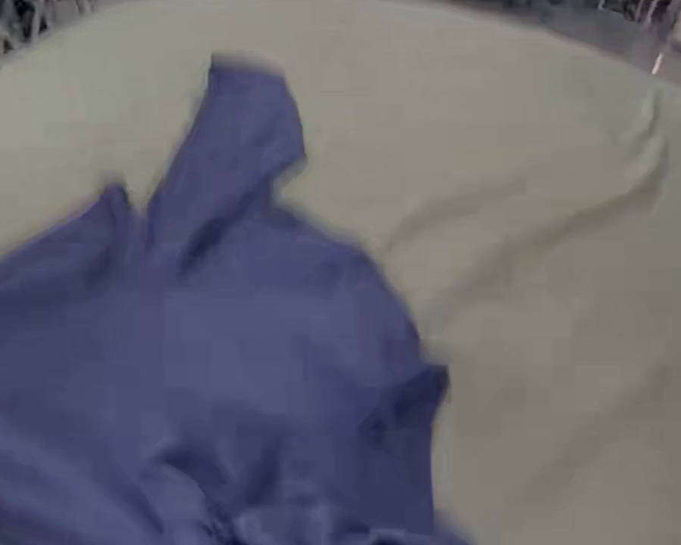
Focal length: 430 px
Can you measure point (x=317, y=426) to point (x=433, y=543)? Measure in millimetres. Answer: 84 millimetres
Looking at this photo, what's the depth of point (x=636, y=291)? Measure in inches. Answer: 12.4 inches
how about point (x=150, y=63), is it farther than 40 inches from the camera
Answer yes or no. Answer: no
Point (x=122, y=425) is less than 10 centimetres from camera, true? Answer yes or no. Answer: no
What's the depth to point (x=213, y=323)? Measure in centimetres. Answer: 26.3 centimetres
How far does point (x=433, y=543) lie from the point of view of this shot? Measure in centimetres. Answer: 17.4 centimetres
